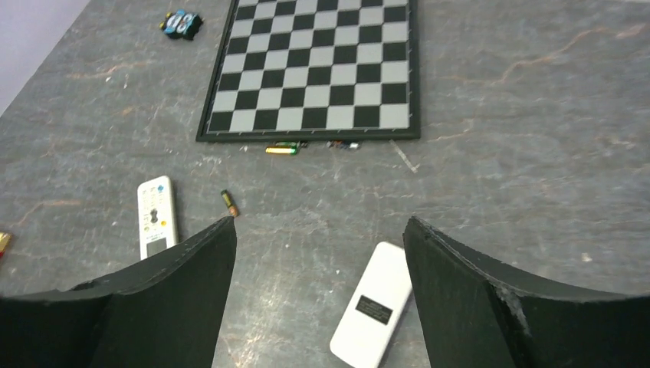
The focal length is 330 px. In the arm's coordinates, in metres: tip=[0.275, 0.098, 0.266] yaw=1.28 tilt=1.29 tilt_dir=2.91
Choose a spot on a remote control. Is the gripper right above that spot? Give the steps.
Remote control: at (380, 297)
Going straight down, the gripper lands at: (364, 283)
Offset right in the picture: about 0.016 m
Offset up in the picture: about -0.015 m
Picture right, in the arm's axes = (cos(yaw), sin(yaw)) = (cos(1.28), sin(1.28)) = (0.287, 0.958)
Picture up, in the arm's axes = (-sin(yaw), cos(yaw)) = (-0.958, 0.287)
Move = offset right * picture right + offset up * picture up = 0.016 * (0.287, 0.958) + (-0.015) * (-0.958, 0.287) = (0.019, 0.011) m
Target = tip + move = (0.275, 0.098) + (0.019, 0.011) = (0.294, 0.109) m
Length of the move = sqrt(0.019^2 + 0.011^2) = 0.022 m
Lined up (within 0.02 m)? 0.022 >= 0.02, so no
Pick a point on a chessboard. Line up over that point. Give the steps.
Chessboard: at (314, 80)
Going straight down, the gripper lands at: (364, 283)
Offset right in the picture: about -0.057 m
Offset up in the picture: about 0.280 m
Picture right, in the arm's axes = (cos(yaw), sin(yaw)) = (cos(1.28), sin(1.28)) = (0.287, 0.958)
Picture up, in the arm's axes = (-sin(yaw), cos(yaw)) = (-0.958, 0.287)
Move = offset right * picture right + offset up * picture up = -0.057 * (0.287, 0.958) + 0.280 * (-0.958, 0.287) = (-0.285, 0.026) m
Target = tip + move = (0.275, 0.098) + (-0.285, 0.026) = (-0.010, 0.124) m
Length of the move = sqrt((-0.285)^2 + 0.026^2) = 0.286 m
Lined up before the move (within 0.02 m)? 0.286 >= 0.02, so no
